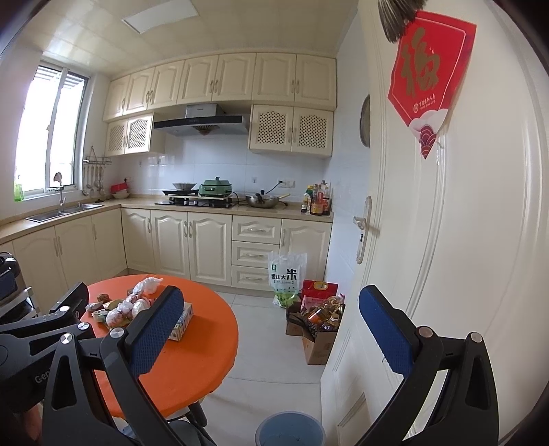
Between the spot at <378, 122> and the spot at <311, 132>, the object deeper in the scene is the spot at <311, 132>.
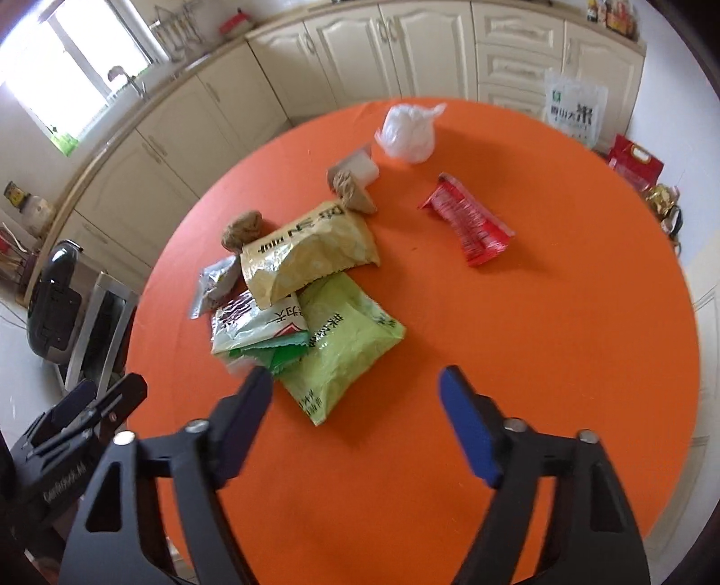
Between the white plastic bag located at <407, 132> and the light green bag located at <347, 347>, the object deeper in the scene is the white plastic bag.
